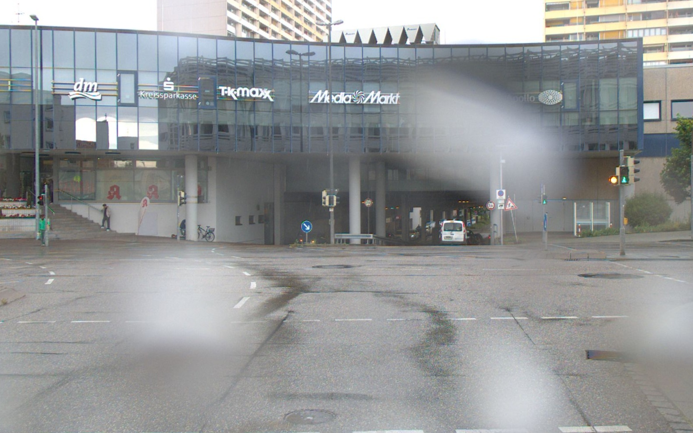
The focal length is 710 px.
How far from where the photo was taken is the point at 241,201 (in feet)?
176

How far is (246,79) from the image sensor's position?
45616 mm

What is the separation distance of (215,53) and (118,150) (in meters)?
8.33

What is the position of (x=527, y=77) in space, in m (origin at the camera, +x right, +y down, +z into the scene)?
(12.16, -8.85, 47.32)

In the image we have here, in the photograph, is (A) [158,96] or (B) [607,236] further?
(A) [158,96]

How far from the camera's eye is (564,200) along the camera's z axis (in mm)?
54487

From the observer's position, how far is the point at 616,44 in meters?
46.3

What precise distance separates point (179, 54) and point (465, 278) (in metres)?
32.5

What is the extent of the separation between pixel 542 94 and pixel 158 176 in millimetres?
26364

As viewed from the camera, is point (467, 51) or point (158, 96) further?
point (467, 51)

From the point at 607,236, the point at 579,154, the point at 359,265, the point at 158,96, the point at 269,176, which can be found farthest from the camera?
the point at 269,176

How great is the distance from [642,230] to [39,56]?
123ft

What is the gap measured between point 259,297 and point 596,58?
40244 millimetres

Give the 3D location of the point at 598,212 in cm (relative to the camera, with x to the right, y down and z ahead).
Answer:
(1908, -26, 5379)

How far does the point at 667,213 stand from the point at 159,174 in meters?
33.7

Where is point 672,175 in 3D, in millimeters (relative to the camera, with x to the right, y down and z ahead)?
(21439, -2595, 46672)

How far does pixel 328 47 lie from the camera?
154ft

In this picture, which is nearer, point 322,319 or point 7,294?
point 322,319

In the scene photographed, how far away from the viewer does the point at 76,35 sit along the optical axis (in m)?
42.1

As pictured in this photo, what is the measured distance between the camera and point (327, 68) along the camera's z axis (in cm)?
4669

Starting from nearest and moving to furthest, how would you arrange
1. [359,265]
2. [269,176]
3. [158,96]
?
[359,265]
[158,96]
[269,176]

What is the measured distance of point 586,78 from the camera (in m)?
46.7

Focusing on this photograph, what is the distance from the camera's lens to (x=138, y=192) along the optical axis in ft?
157
